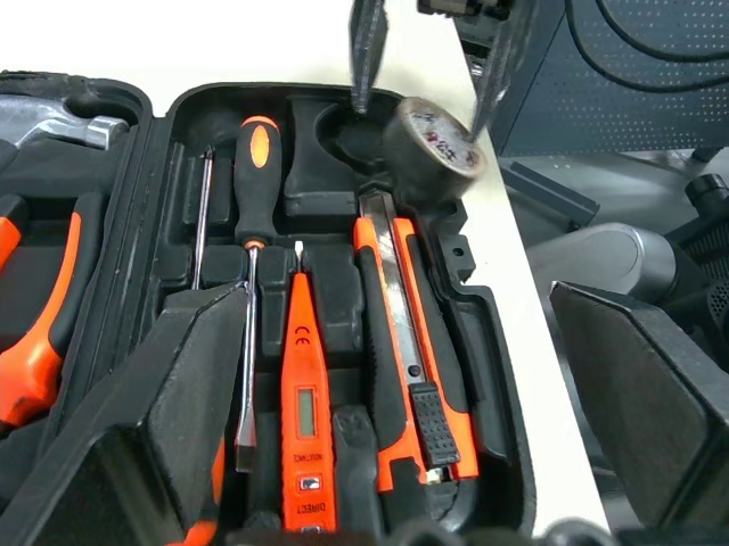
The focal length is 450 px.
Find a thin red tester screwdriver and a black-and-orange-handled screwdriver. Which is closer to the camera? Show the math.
Thin red tester screwdriver: at (306, 398), depth ≈ 16.4 cm
Black-and-orange-handled screwdriver: at (253, 171), depth ≈ 21.6 cm
Comparison: 16.4 < 21.6
Answer: thin red tester screwdriver
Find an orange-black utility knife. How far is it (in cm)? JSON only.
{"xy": [402, 342], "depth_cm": 18.8}
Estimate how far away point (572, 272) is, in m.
0.448
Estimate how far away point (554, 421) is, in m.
0.189
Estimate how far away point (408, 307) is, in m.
0.196
